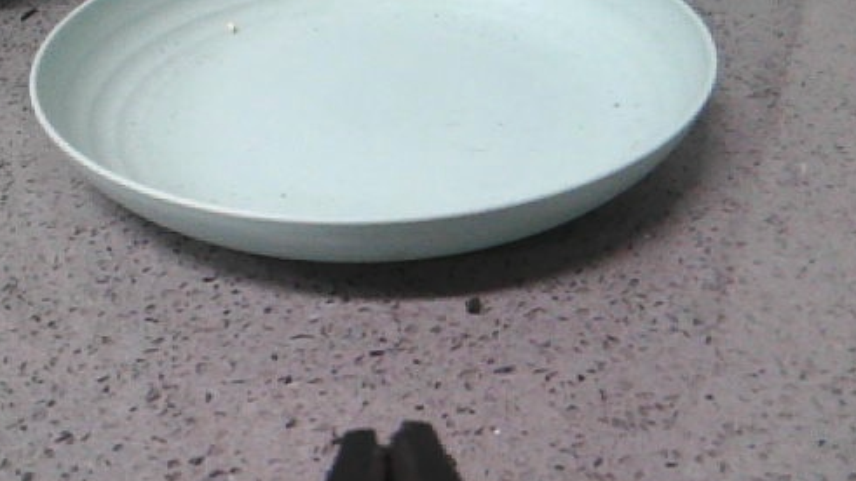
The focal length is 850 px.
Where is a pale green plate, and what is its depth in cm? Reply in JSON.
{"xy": [372, 84], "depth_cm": 28.5}
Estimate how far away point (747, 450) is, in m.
0.166
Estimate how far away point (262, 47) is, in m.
0.309
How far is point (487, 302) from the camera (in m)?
0.202
